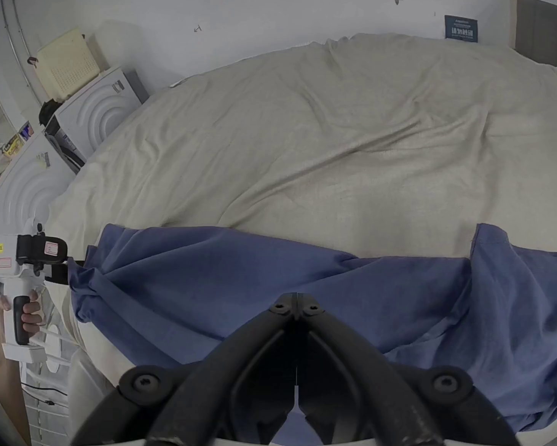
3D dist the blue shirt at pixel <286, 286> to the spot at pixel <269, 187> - 123mm.
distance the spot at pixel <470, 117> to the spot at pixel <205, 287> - 398mm.
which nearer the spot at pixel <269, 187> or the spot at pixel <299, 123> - The spot at pixel <269, 187>.
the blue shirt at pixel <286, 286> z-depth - 172mm.
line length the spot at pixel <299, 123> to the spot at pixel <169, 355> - 340mm.
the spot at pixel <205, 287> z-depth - 194mm.
